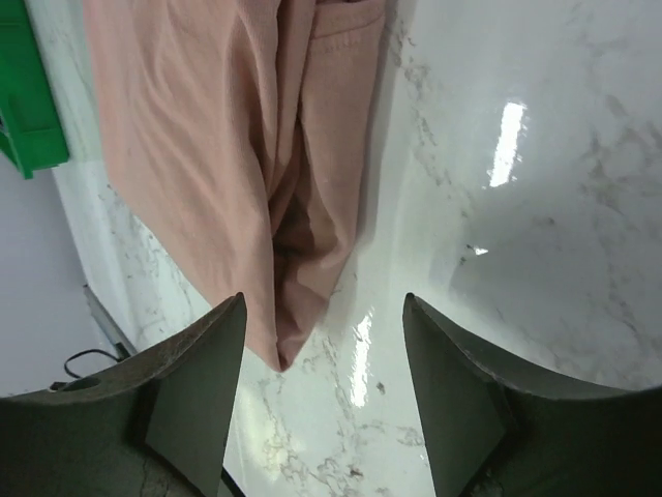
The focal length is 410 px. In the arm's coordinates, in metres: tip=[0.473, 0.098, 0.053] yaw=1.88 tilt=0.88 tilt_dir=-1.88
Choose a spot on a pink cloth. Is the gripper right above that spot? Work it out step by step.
Pink cloth: pixel (235, 100)
Going straight down, the gripper lands at: (391, 270)
Gap right in the image: about -0.033 m
Gap up in the image: about 0.070 m
Image right, in the arm's axes = (cos(yaw), sin(yaw)) = (cos(1.88), sin(1.88)) = (-0.304, 0.953)
Image up, in the arm's axes = (-sin(yaw), cos(yaw)) = (-0.953, -0.304)
Move = gap right * image right + gap up * image up = -0.033 * (-0.304, 0.953) + 0.070 * (-0.953, -0.304) = (-0.057, -0.053) m
New position = tip + move = (0.473, 0.098) + (-0.057, -0.053) = (0.416, 0.045) m
Distance to move = sqrt((-0.057)^2 + (-0.053)^2) = 0.078 m
Lined up (within 0.02 m)? 0.078 >= 0.02, so no
